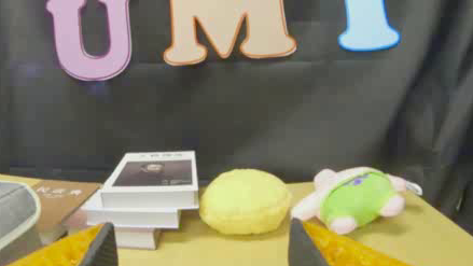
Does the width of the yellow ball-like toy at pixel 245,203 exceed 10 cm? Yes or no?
Yes
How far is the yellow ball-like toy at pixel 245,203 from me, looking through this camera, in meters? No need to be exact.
0.58 m
